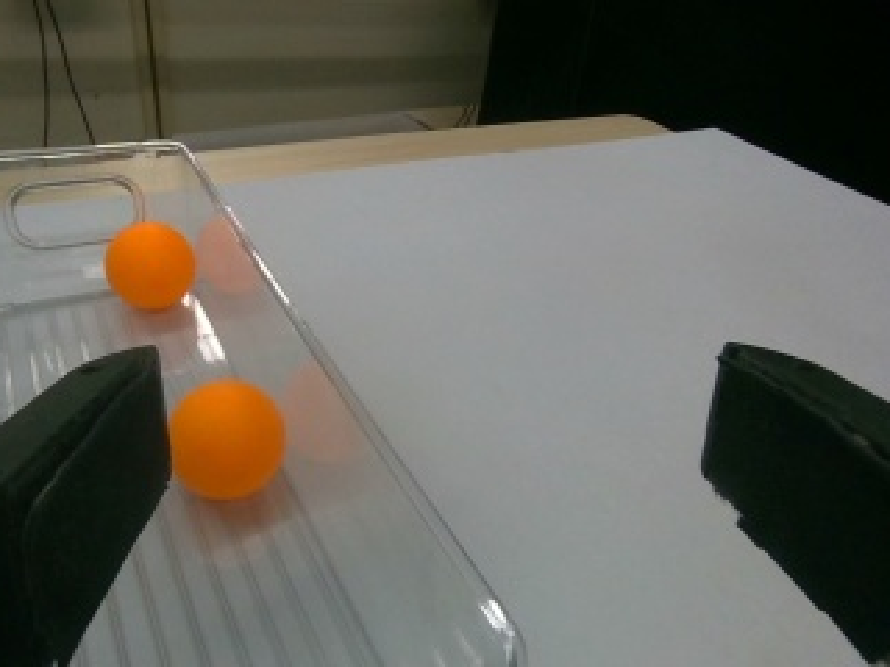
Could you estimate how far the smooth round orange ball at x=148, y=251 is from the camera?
25.0 cm
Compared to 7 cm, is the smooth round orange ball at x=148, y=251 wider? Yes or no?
no
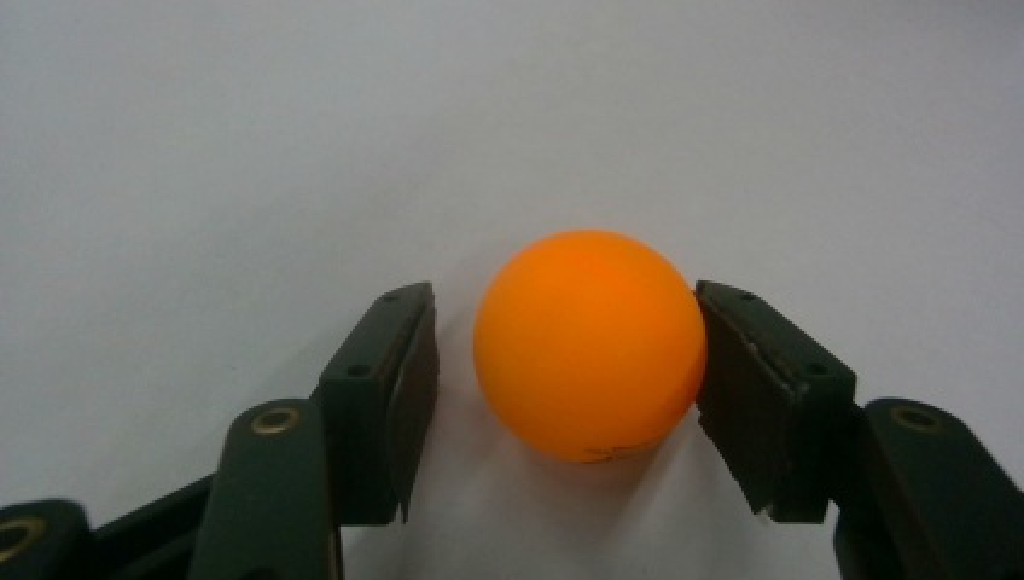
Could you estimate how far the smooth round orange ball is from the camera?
6.9 cm
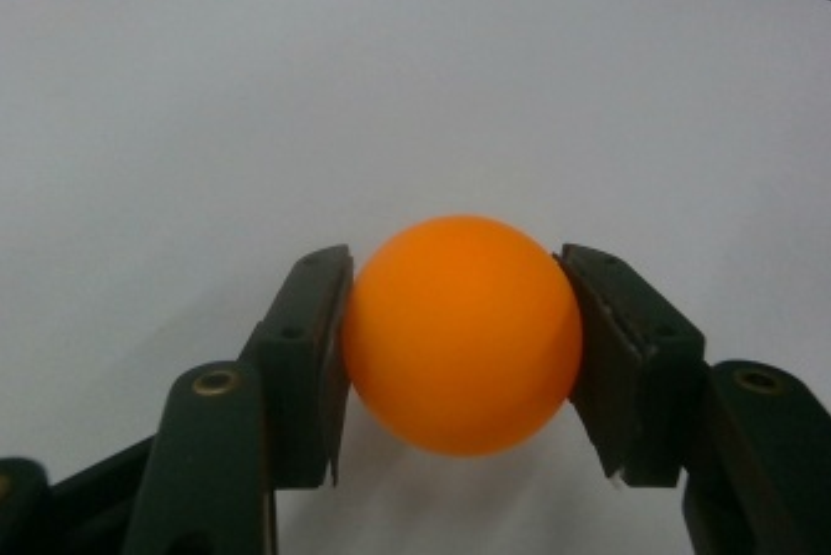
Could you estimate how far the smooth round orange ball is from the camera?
7.6 cm
